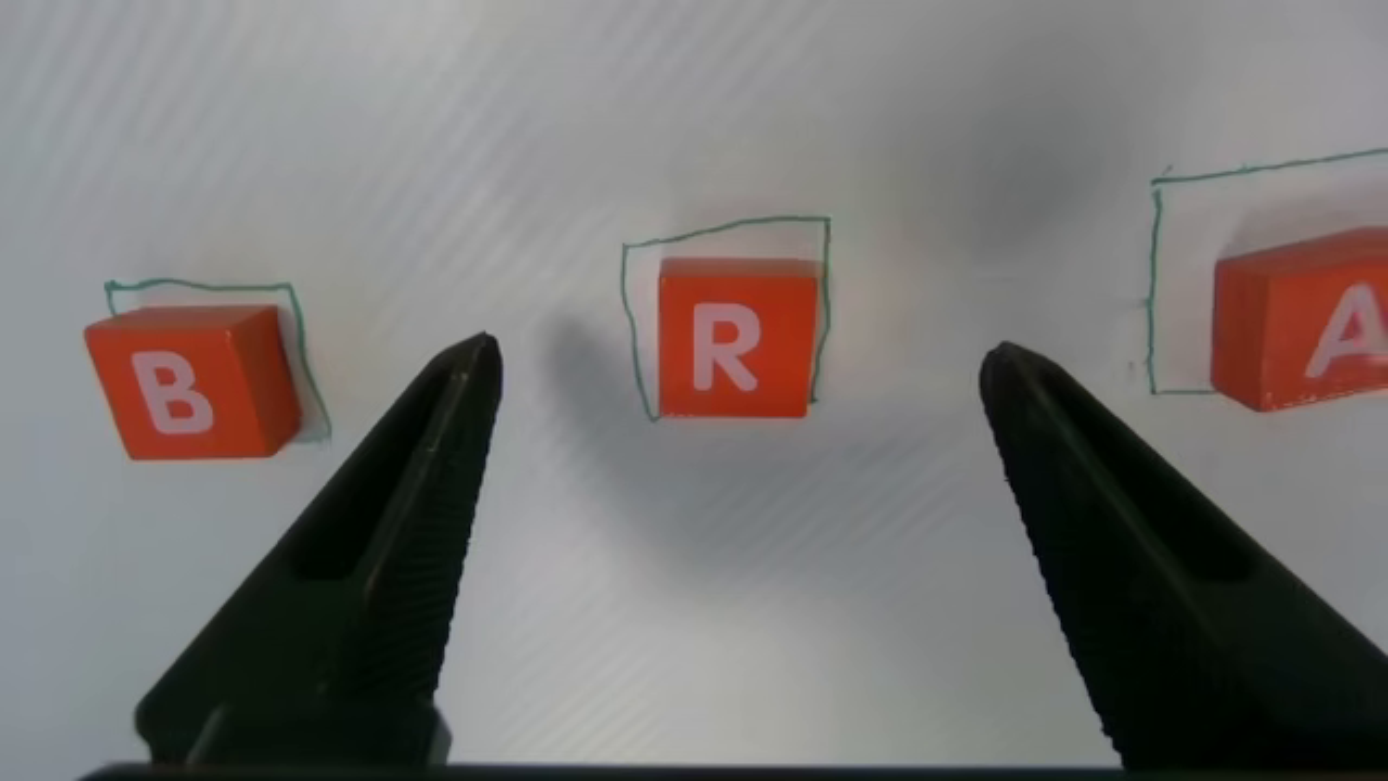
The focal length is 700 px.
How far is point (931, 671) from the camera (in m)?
0.181
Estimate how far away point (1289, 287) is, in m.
0.131
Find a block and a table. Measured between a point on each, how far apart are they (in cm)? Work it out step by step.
Block: pixel (1313, 326), depth ≈ 13.2 cm
Table: pixel (695, 630), depth ≈ 17.7 cm
Difference in the image plane ≈ 13.8 cm
Depth difference = 17.7 − 13.2 = 4.5 cm
Distance = √(difference in the image plane² + depth difference²) = √(13.8² + 4.5²) = 14.5 cm
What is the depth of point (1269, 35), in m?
0.127
